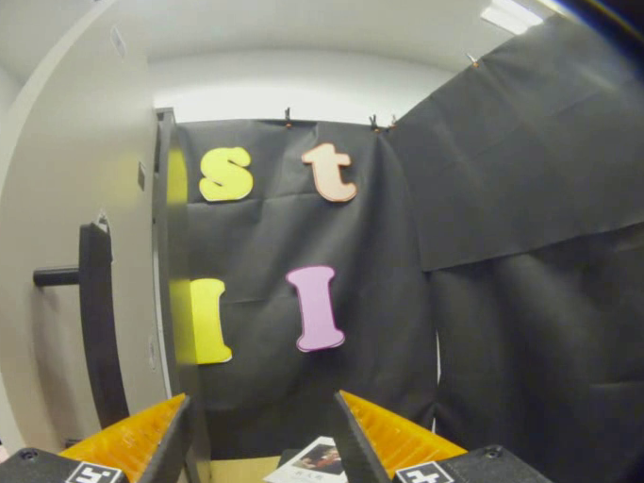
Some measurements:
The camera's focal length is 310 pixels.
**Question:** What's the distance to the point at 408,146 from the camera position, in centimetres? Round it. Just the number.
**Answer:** 119

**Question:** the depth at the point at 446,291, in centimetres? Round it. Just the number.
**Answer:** 99

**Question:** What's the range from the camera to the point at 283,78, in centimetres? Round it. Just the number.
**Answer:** 139

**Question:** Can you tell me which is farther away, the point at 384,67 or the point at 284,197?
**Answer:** point at 384,67

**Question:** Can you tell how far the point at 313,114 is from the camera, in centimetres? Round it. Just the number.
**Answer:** 133

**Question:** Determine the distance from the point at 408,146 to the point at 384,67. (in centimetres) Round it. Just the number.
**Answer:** 81

